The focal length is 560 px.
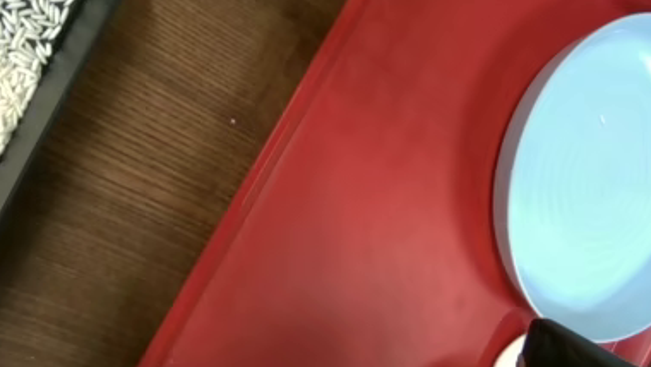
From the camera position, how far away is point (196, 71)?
22.4 cm

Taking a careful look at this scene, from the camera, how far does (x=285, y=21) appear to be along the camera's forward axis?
0.239 m

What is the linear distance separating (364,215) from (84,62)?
0.477ft

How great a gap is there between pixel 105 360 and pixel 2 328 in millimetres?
44

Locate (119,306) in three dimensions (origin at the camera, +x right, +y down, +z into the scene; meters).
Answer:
(-0.087, 0.051, 0.227)

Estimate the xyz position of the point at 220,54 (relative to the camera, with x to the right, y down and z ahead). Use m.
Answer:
(-0.044, -0.054, 0.228)

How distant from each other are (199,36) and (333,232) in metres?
0.109

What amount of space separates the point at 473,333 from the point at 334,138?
144mm

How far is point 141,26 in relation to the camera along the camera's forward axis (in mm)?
210

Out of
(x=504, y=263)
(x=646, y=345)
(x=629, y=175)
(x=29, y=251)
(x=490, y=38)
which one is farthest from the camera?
(x=646, y=345)

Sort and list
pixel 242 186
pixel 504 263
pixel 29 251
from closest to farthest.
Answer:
pixel 29 251 → pixel 242 186 → pixel 504 263

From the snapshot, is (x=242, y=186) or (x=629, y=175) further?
(x=629, y=175)

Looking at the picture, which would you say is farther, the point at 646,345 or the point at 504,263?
the point at 646,345

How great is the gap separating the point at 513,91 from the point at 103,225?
0.218 metres

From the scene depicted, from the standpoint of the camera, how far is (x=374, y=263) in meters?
0.282

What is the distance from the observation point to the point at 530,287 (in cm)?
33.0

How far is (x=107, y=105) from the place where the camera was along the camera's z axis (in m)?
0.209

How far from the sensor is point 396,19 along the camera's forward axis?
10.35 inches

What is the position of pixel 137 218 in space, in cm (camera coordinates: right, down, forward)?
(-7.8, 1.5, 22.4)

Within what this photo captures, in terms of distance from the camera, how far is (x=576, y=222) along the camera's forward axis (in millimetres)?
342

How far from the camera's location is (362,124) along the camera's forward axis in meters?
0.264

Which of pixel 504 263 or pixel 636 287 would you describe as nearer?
pixel 504 263

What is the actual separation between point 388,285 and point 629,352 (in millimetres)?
194
